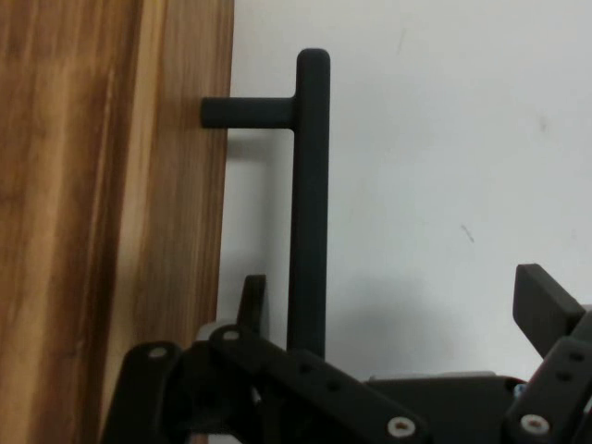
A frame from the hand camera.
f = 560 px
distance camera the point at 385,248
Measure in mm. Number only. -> 251
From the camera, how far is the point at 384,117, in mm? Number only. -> 264
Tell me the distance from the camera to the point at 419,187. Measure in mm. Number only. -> 256
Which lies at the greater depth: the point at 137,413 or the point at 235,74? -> point at 235,74
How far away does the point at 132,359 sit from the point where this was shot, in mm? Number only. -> 124
